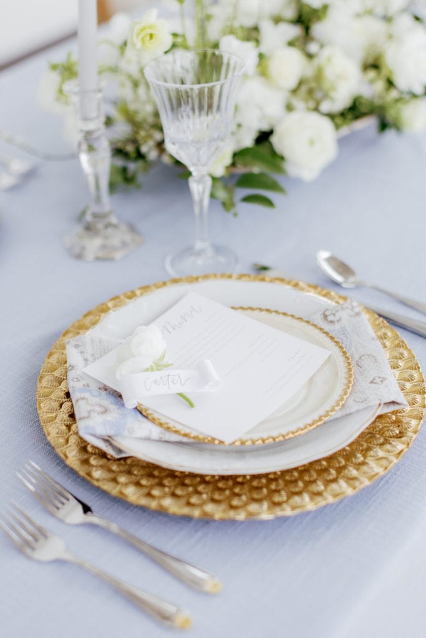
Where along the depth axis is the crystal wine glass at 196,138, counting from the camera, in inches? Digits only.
37.6
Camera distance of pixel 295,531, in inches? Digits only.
28.5
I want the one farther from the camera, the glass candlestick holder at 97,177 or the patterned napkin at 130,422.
glass candlestick holder
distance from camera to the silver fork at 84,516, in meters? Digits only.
0.729
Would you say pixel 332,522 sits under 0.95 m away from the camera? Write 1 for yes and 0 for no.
1
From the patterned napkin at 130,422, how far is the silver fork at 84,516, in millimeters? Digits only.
76
